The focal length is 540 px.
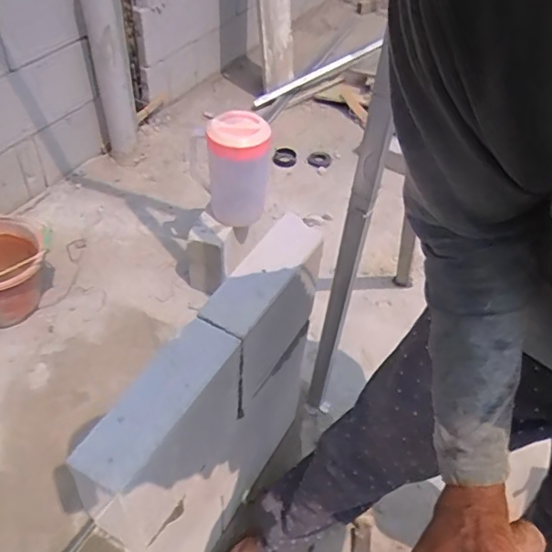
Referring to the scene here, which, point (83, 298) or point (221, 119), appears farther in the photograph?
point (83, 298)

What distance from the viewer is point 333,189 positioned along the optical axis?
2019 mm

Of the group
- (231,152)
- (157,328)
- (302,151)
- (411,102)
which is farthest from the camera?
(302,151)

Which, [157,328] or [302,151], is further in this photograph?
[302,151]

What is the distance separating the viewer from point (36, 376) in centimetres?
136.6

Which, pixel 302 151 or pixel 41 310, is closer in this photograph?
pixel 41 310

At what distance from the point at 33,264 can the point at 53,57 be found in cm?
77.8

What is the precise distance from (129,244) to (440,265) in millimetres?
1464

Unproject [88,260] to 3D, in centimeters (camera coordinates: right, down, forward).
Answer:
(-58.4, -4.8, 169.0)

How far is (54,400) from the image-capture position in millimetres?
1321

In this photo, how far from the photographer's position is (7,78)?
5.314 feet

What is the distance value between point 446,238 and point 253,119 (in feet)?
3.53

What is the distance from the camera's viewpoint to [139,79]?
2137 mm

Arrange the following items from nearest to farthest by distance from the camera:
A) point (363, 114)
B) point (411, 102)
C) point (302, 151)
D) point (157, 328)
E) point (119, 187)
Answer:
1. point (411, 102)
2. point (157, 328)
3. point (119, 187)
4. point (302, 151)
5. point (363, 114)

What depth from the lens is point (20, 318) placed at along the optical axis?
58.74 inches

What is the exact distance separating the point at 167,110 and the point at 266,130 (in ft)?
3.65

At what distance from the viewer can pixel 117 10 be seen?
5.881ft

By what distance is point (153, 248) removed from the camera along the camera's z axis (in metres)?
1.76

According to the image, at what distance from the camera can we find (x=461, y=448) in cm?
41.4

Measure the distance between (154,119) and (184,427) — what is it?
6.217 feet

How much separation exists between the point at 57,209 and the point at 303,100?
126.4cm

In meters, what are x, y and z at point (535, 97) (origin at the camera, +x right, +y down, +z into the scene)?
(0.113, -0.078, 0.241)

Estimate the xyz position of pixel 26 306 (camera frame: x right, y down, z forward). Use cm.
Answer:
(-69.8, 8.4, 150.4)
